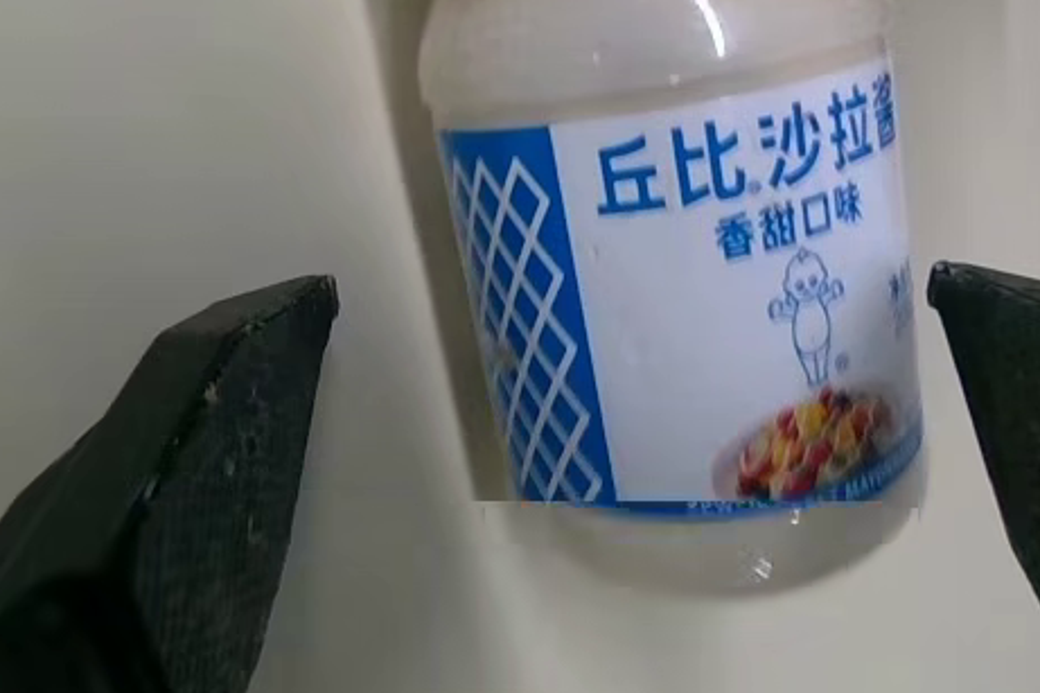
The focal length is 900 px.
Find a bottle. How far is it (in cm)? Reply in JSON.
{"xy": [659, 77], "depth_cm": 8.6}
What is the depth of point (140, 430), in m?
0.065
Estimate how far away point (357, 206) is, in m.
0.112
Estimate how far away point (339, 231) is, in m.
0.111
